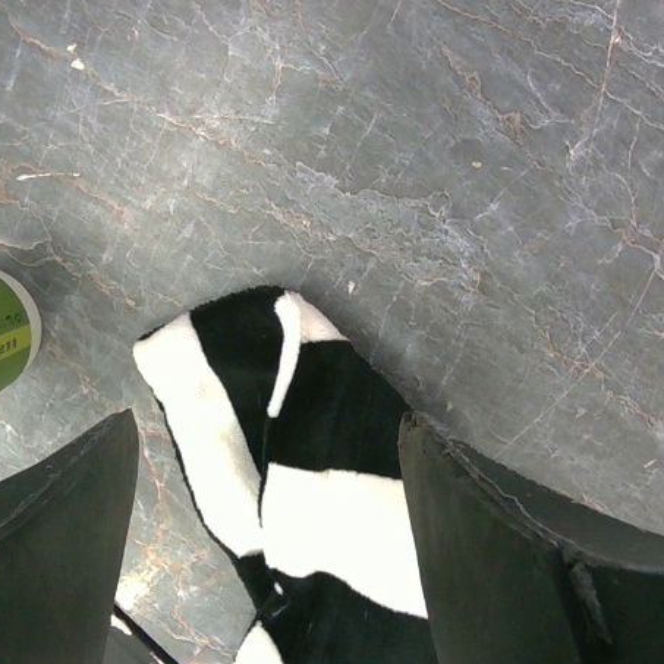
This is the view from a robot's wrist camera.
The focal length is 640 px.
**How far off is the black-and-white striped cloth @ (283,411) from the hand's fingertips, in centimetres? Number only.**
12.3

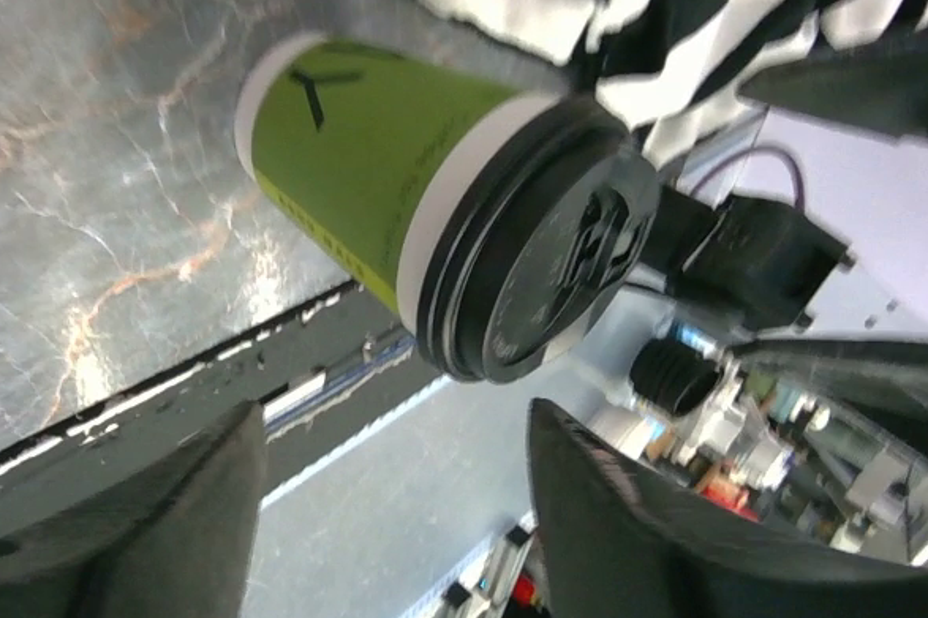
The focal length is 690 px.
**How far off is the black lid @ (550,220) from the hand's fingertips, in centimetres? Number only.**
6.3

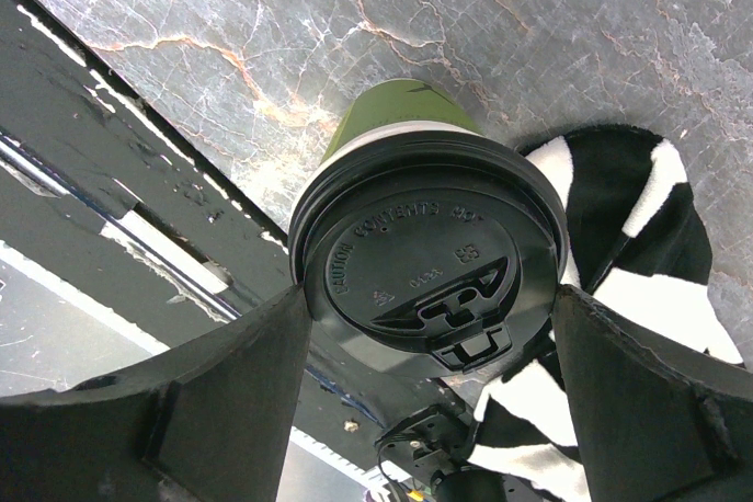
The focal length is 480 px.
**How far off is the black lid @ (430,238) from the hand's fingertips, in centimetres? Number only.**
2.1

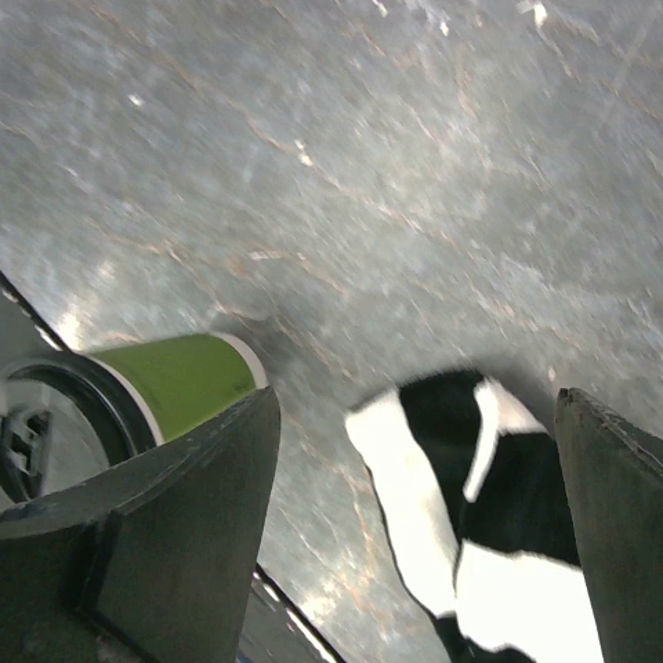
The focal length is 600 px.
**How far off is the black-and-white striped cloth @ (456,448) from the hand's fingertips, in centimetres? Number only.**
15.7

